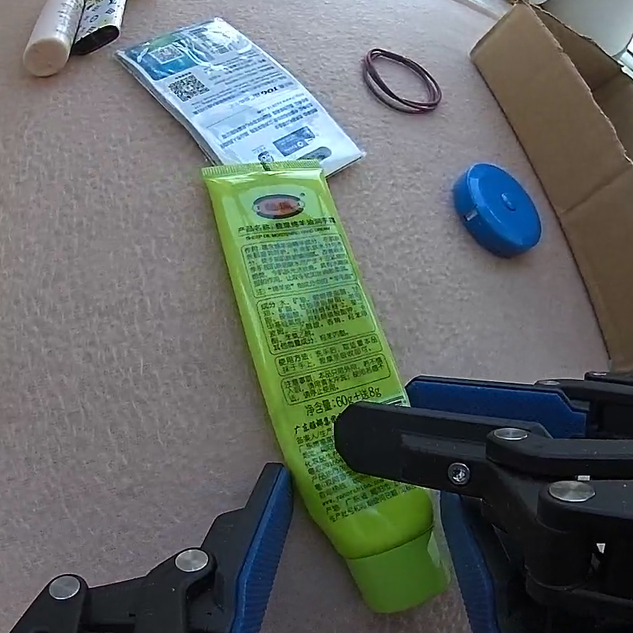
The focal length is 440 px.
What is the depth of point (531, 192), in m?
0.24
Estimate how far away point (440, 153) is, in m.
0.21
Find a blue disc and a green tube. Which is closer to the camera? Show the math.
Blue disc: pixel (494, 208), depth ≈ 19.3 cm
Green tube: pixel (319, 347), depth ≈ 13.0 cm
Depths: 13.0 < 19.3
Closer: green tube
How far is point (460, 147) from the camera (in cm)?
21.7
